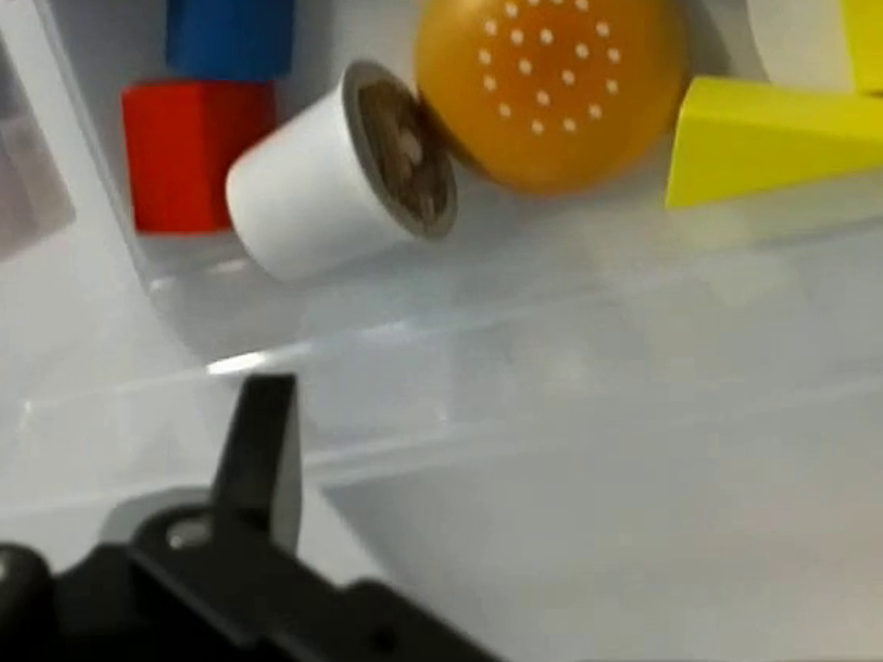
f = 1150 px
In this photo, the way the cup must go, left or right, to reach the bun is right.
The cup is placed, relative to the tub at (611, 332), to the left in this shot.
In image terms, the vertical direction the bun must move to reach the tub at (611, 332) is down.
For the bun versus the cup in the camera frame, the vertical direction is up.
